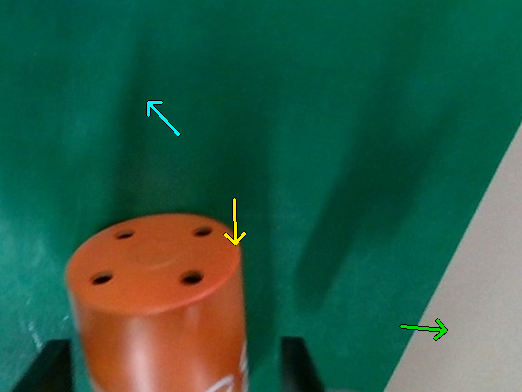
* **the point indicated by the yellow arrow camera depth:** 5.2 in
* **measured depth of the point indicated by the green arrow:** 10.8 in
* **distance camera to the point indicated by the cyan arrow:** 4.9 in
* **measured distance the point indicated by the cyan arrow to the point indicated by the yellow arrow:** 1.7 in
